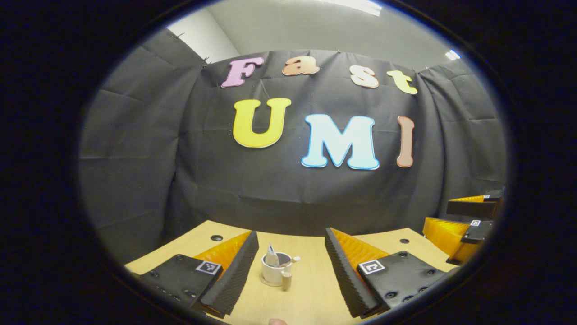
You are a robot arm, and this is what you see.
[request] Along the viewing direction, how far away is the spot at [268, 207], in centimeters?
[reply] 71.8
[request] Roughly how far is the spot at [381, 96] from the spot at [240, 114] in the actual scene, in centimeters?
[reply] 93.8
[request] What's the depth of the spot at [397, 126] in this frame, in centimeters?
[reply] 69.1
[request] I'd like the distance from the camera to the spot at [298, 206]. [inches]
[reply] 27.8
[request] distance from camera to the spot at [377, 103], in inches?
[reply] 28.2
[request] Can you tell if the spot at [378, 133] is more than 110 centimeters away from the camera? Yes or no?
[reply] no
